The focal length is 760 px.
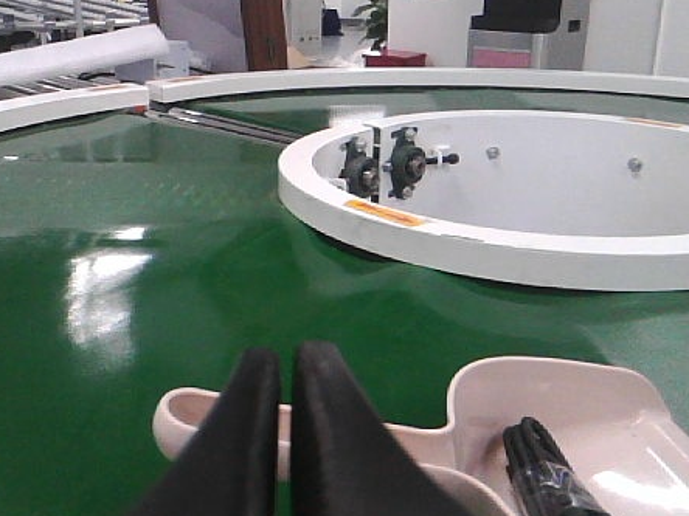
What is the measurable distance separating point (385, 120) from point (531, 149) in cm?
23.2

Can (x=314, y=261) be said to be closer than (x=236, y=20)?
Yes

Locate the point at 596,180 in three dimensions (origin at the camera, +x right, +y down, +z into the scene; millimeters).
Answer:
(362, -114, 1138)

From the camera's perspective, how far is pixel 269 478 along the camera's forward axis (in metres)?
0.081

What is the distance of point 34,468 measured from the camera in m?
0.396

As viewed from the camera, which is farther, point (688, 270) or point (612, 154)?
point (612, 154)

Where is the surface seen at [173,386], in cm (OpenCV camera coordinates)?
(-10.6, 8.0, 47.6)

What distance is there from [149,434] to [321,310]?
0.620 ft

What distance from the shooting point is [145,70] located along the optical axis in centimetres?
182.2

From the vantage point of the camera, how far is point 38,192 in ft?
2.760

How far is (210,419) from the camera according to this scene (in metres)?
0.090

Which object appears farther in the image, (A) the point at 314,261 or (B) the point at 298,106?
(B) the point at 298,106

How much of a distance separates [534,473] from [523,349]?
0.174 meters

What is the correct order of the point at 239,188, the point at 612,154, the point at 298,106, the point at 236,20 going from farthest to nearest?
the point at 236,20
the point at 298,106
the point at 612,154
the point at 239,188

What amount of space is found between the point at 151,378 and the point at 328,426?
413 mm

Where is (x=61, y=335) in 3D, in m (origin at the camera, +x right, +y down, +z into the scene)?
(-0.199, 0.055, 0.531)

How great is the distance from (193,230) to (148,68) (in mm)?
1213

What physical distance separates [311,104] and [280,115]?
11.5 centimetres

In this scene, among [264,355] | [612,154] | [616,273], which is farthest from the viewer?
[612,154]

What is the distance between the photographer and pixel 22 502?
371mm

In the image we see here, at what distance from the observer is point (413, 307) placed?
1.948 ft

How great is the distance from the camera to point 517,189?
1167 mm

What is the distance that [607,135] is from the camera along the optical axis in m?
1.126
